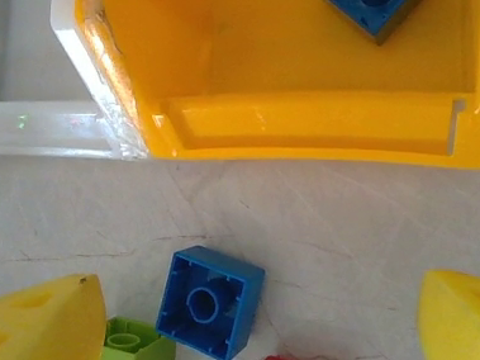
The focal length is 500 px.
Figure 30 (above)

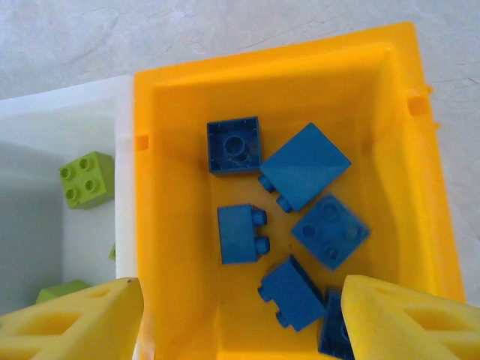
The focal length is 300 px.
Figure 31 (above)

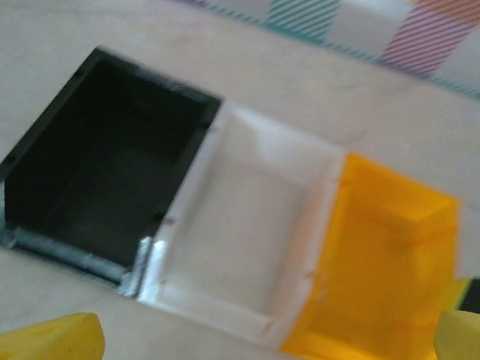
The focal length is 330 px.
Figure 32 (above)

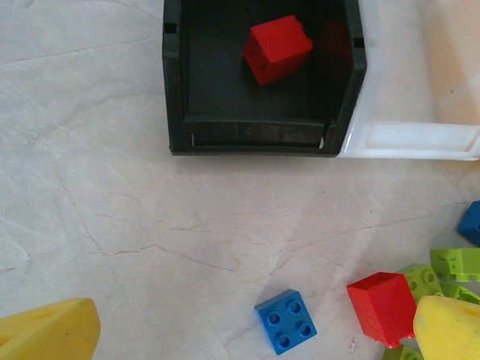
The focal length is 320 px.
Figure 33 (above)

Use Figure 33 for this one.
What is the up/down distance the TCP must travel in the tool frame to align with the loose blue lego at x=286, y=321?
Down 3.8 inches

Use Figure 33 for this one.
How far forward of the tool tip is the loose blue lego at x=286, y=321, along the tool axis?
3.3 inches

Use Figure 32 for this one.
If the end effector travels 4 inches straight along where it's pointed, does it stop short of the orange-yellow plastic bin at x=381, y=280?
Yes

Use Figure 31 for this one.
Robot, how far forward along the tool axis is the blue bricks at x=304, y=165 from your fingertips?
3.1 inches

